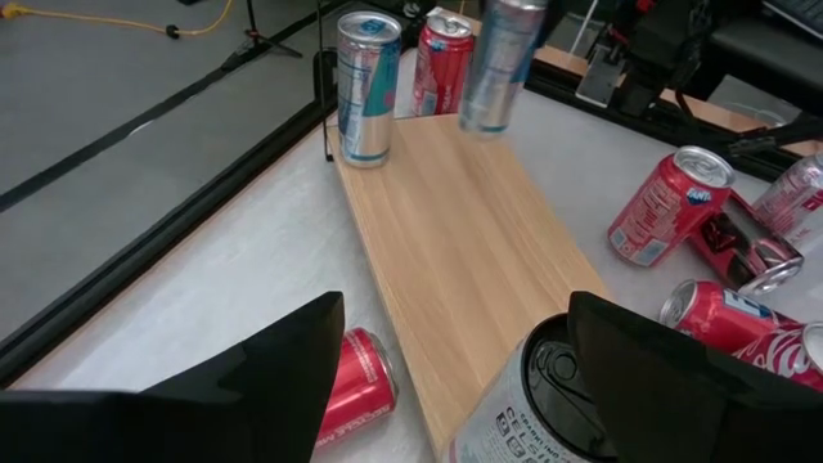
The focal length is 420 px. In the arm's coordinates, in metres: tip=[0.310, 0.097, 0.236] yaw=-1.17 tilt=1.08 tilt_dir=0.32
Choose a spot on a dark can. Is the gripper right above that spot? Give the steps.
Dark can: at (752, 257)
Going straight down, the gripper lands: below the image
Gap right in the image ≈ 0.354 m
Gap up in the image ≈ 0.197 m
Image right, in the arm's axes = (cos(yaw), sin(yaw)) = (cos(-1.17), sin(-1.17)) = (0.390, -0.921)
Image up, in the arm's axes = (-sin(yaw), cos(yaw)) = (0.921, 0.390)
Move = gap right * image right + gap up * image up = 0.354 * (0.390, -0.921) + 0.197 * (0.921, 0.390) = (0.319, -0.249) m
Target = tip + move = (0.310, 0.097) + (0.319, -0.249) = (0.629, -0.152) m
Distance to move = sqrt(0.319^2 + (-0.249)^2) = 0.405 m
Lined up (within 0.02 m)? 0.405 >= 0.02, so no
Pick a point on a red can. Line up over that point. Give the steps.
Red can: at (684, 190)
Going straight down, the gripper lands: below the image
Gap right in the image ≈ 0.250 m
Gap up in the image ≈ 0.217 m
Image right, in the arm's axes = (cos(yaw), sin(yaw)) = (cos(-1.17), sin(-1.17)) = (0.390, -0.921)
Image up, in the arm's axes = (-sin(yaw), cos(yaw)) = (0.921, 0.390)
Move = gap right * image right + gap up * image up = 0.250 * (0.390, -0.921) + 0.217 * (0.921, 0.390) = (0.297, -0.146) m
Target = tip + move = (0.310, 0.097) + (0.297, -0.146) = (0.607, -0.049) m
Distance to move = sqrt(0.297^2 + (-0.146)^2) = 0.331 m
Lined up before moving (within 0.02 m)? 0.331 >= 0.02, so no
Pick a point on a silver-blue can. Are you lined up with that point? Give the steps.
Silver-blue can: at (367, 30)
Going straight down, the gripper lands: below the image
Gap right in the image ≈ -0.042 m
Gap up in the image ≈ 0.288 m
Image right, in the arm's axes = (cos(yaw), sin(yaw)) = (cos(-1.17), sin(-1.17)) = (0.390, -0.921)
Image up, in the arm's axes = (-sin(yaw), cos(yaw)) = (0.921, 0.390)
Move = gap right * image right + gap up * image up = -0.042 * (0.390, -0.921) + 0.288 * (0.921, 0.390) = (0.249, 0.151) m
Target = tip + move = (0.310, 0.097) + (0.249, 0.151) = (0.559, 0.248) m
Distance to move = sqrt(0.249^2 + 0.151^2) = 0.291 m
Lined up (within 0.02 m)? 0.291 >= 0.02, so no
